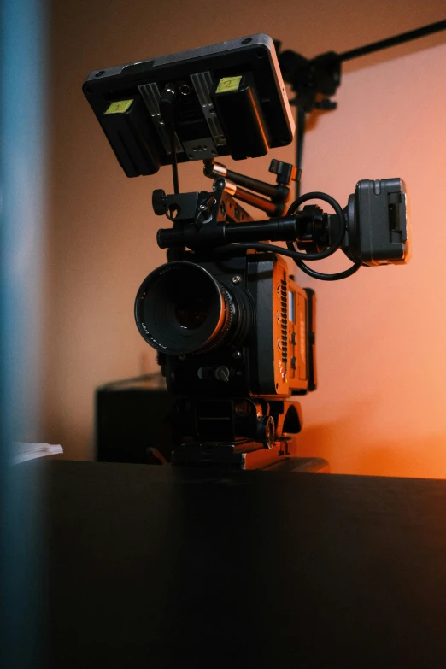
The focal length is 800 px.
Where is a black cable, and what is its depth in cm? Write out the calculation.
Pixel: (292, 251)
Edges: (217, 253), (343, 217)
Size in the image = sqrt((343 - 217)^2 + (253 - 217)^2) = 131 px
True size ≈ 12.9 cm
Depth = focal length * true size / size in the image = 800 * 12.9 / 131 = 78.8 cm
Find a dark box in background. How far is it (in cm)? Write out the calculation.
Pixel: (132, 422)
Edges: (128, 379), (137, 462)
Size in the image = sqrt((137 - 128)^2 + (462 - 379)^2) = 83 px
True size ≈ 10.7 cm
Depth = focal length * true size / size in the image = 800 * 10.7 / 83 = 103.1 cm
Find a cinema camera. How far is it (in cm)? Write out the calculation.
Pixel: (227, 249)
Edges: (207, 48), (265, 465)
Size in the image = sqrt((265 - 207)^2 + (465 - 48)^2) = 421 px
True size ≈ 42.5 cm
Depth = focal length * true size / size in the image = 800 * 42.5 / 421 = 80.8 cm
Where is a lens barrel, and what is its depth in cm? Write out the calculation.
Pixel: (186, 309)
Edges: (136, 299), (243, 320)
Size in the image = sqrt((243 - 136)^2 + (320 - 299)^2) = 109 px
True size ≈ 10.7 cm
Depth = focal length * true size / size in the image = 800 * 10.7 / 109 = 78.5 cm
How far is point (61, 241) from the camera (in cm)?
95.2
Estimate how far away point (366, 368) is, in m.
1.307
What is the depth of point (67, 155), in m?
0.973
